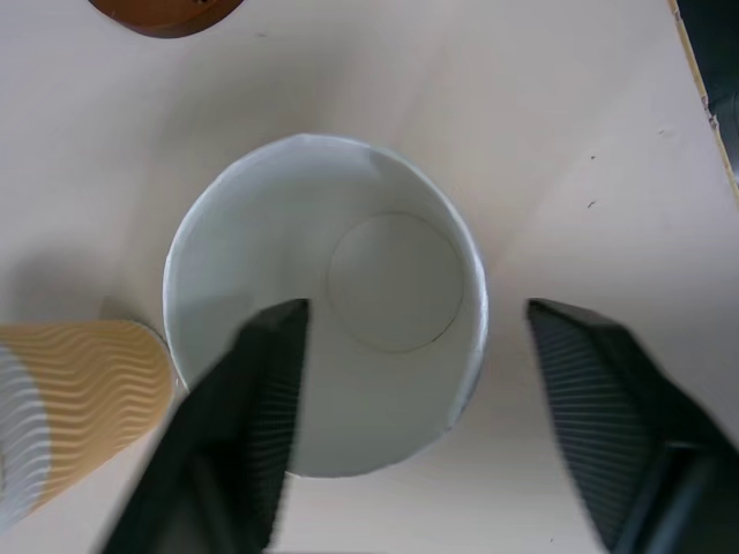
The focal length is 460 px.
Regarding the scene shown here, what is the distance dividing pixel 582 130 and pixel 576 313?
0.100m

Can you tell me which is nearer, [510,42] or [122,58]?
[510,42]

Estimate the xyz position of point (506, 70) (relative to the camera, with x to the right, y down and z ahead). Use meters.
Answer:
(0.051, -0.077, 0.167)

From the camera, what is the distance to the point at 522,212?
169 millimetres

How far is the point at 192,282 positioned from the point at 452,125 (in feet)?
0.379

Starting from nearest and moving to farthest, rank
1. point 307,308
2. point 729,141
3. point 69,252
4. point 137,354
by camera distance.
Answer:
point 307,308 < point 729,141 < point 137,354 < point 69,252

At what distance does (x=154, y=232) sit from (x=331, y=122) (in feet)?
0.326

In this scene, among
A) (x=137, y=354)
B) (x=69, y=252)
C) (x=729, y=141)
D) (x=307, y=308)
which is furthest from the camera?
(x=69, y=252)

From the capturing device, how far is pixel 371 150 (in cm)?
9.6

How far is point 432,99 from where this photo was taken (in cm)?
17.4

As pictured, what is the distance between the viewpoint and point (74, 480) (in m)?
0.158

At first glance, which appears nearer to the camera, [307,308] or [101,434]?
[307,308]

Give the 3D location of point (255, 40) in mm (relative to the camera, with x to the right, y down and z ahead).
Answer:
(-48, -101, 190)

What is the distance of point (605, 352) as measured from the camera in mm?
73

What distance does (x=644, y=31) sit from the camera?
6.04 inches

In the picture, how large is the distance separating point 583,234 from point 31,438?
0.195m

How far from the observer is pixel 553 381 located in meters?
0.093

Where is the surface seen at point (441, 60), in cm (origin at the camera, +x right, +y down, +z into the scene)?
(2.7, -8.3, 17.2)

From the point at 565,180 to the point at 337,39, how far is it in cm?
10.5

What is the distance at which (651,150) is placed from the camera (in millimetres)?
156

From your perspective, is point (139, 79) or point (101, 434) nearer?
point (101, 434)

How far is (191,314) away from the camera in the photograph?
10.9 cm

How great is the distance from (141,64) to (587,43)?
0.189 metres
